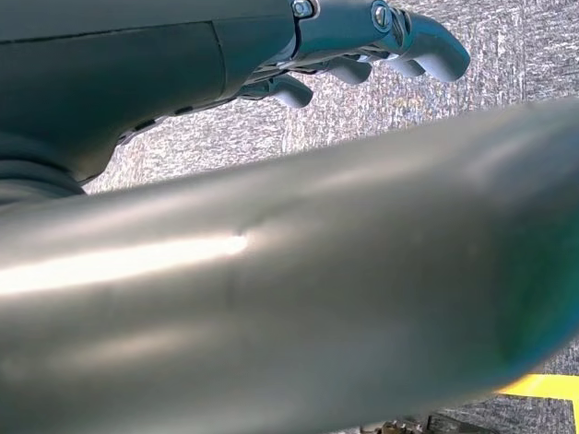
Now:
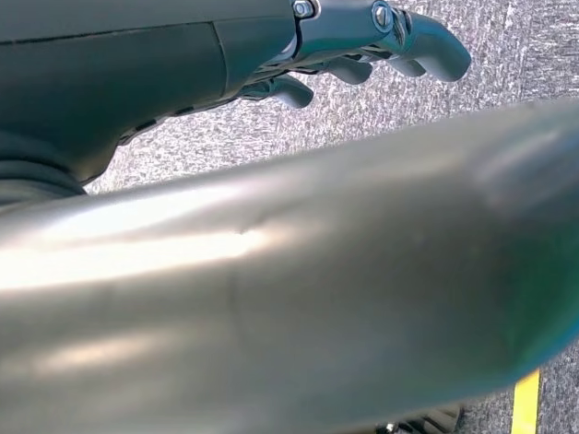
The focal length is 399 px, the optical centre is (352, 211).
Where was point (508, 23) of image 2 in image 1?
[501, 50]
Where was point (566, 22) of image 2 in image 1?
[560, 42]
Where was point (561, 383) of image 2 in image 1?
out of view
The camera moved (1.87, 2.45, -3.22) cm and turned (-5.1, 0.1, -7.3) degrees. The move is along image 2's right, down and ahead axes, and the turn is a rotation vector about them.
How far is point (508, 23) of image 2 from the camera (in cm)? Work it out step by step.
Match in image 1: (501, 50)
Lens distortion: small
Corrected for the turn = (501, 50) rotated by (5.1, -0.1, 7.3) degrees = (528, 29)
Shift in x = 528 - 508 = 20 px
Pixels from centre = 528 - 352 = 176 px
Depth = (focal length · move right - pixels from centre · move ahead) / shift = (399 · 1.87 - 176 · (-3.22)) / 20 = (746.13 - (-566.72)) / 20 = 1312.85 / 20 = 65.6 cm
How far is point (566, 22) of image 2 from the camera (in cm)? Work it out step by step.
Match in image 1: (560, 42)
Lens distortion: small
Corrected for the turn = (560, 42) rotated by (5.1, -0.1, 7.3) degrees = (590, 28)
Shift in x = 590 - 566 = 24 px
Pixels from centre = 590 - 352 = 238 px
Depth = (focal length · move right - pixels from centre · move ahead) / shift = (399 · 1.87 - 238 · (-3.22)) / 24 = (746.13 - (-766.36)) / 24 = 1512.49 / 24 = 63.0 cm
